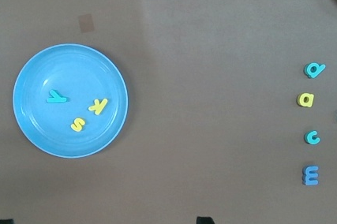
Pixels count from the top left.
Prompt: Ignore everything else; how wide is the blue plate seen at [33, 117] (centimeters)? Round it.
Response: about 20 cm

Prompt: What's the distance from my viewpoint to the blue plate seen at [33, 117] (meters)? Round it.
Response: about 0.54 m

